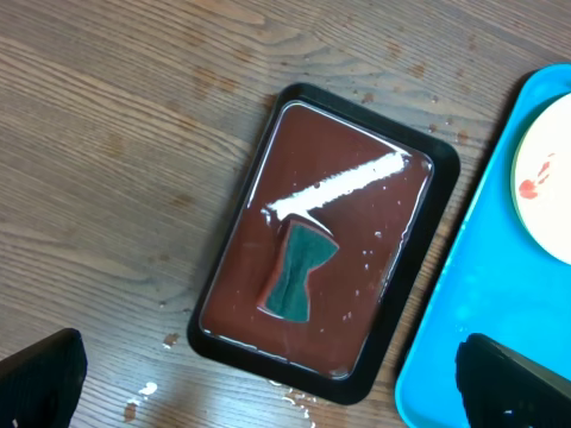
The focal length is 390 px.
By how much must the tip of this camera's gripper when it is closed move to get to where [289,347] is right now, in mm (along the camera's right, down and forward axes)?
(8, 104, 304)

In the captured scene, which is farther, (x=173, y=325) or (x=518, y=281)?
(x=518, y=281)

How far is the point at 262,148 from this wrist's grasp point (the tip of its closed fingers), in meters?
0.306

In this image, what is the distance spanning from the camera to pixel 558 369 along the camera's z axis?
1.423 ft

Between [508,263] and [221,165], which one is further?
[508,263]

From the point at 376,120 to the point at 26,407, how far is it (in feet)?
1.227

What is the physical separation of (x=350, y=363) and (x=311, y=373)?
1.69 inches

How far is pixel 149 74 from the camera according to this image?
1.225ft

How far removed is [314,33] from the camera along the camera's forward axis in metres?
0.388

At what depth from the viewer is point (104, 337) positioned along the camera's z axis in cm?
38.2

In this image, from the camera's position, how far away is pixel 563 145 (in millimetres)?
416

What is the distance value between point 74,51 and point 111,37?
0.125ft

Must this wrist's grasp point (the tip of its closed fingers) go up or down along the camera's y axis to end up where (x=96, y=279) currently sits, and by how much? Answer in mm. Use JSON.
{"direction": "down", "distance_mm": 32}

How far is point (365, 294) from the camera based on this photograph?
0.405 m

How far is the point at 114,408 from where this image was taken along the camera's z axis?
387 mm

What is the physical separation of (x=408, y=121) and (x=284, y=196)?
0.492 ft

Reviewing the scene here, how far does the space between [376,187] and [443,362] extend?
20.3 cm

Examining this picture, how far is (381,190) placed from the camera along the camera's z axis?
0.400 meters

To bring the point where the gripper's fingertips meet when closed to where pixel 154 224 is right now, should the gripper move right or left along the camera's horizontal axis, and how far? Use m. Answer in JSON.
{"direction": "left", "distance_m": 0.127}

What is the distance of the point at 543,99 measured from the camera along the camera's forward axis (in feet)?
1.364

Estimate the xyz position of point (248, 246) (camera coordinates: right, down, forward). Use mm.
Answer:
(-38, 33, 389)

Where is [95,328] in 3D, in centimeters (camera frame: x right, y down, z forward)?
(-19.1, 11.6, 38.1)

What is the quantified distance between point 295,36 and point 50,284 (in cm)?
34.8

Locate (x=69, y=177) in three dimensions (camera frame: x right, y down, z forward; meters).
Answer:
(-0.212, -0.036, 0.370)
